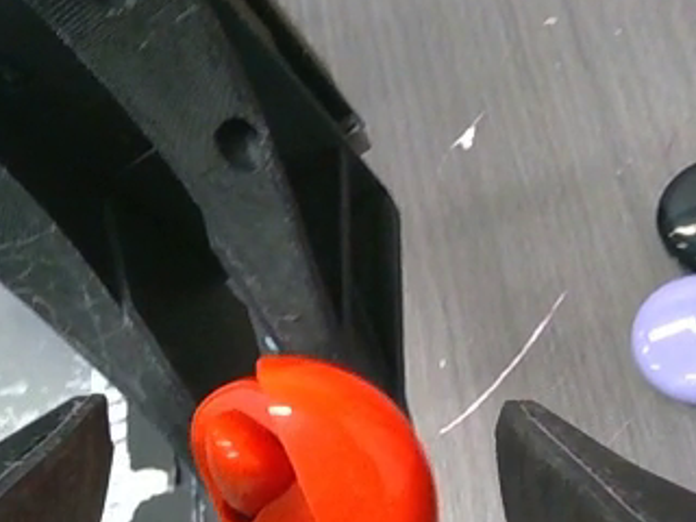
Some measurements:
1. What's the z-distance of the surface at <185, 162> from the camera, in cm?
14.7 centimetres
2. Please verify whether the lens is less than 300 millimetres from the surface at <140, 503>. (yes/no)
no
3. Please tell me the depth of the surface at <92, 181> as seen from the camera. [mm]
172 millimetres
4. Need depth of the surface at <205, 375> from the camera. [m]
0.169 metres
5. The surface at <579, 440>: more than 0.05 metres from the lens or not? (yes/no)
yes
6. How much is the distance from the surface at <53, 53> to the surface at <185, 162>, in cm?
3.1 centimetres
